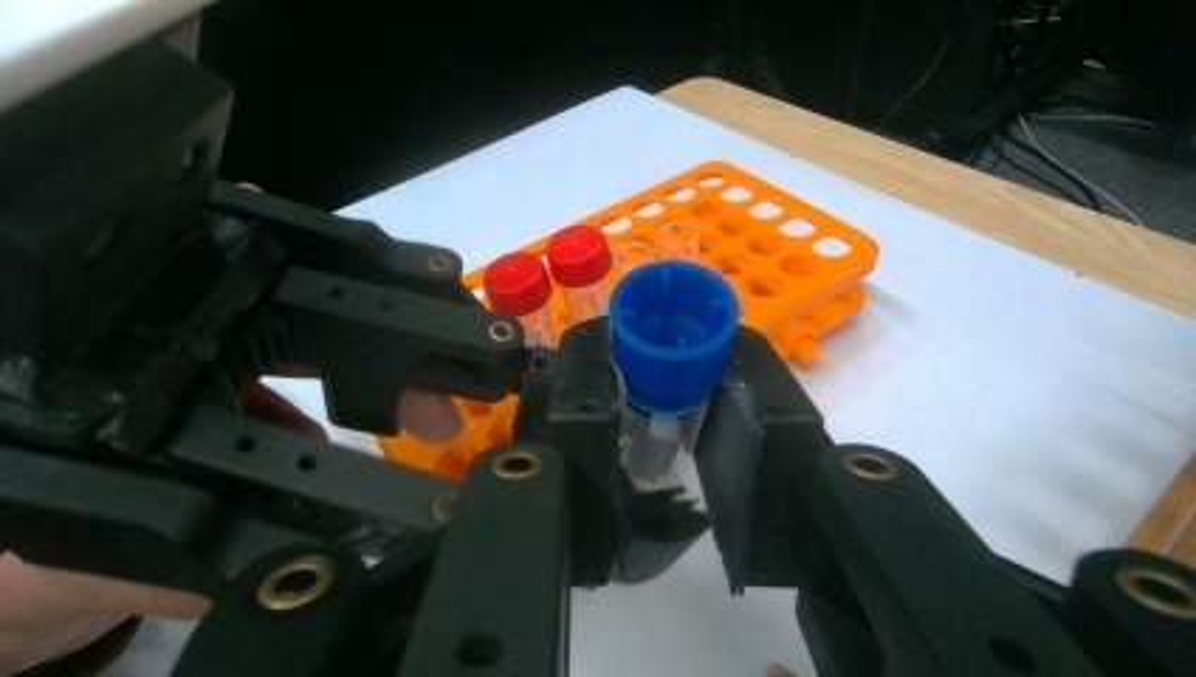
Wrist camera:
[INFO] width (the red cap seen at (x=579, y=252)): 1.9cm
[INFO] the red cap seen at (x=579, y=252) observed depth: 19.8cm
